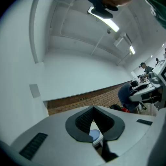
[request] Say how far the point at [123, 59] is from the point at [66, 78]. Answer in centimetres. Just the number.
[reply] 400.1
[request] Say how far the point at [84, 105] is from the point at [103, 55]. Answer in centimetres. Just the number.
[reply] 265.0
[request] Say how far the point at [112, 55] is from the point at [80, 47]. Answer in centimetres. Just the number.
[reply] 196.9
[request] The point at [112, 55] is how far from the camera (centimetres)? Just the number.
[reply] 240.5
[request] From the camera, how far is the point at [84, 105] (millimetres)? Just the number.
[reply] 1121
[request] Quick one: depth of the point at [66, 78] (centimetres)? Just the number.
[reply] 115.8
